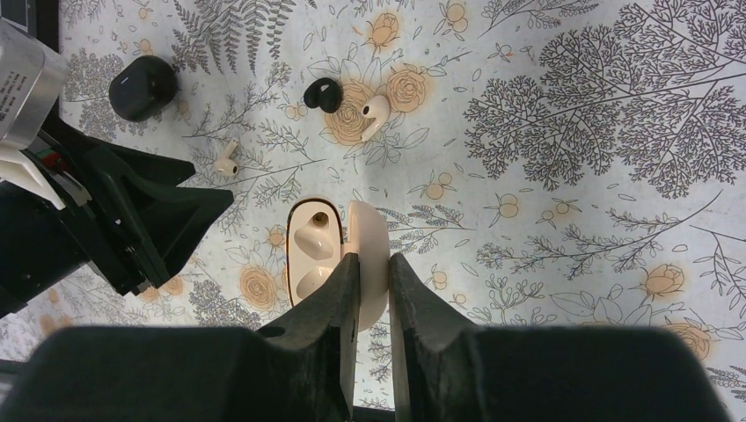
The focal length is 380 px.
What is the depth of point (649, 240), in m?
0.210
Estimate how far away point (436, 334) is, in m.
0.073
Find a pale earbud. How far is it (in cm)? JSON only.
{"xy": [376, 110], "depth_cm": 23.8}
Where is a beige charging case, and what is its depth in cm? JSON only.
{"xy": [317, 250], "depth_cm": 15.5}
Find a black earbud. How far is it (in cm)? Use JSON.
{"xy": [322, 96], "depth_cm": 25.2}
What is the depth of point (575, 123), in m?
0.211
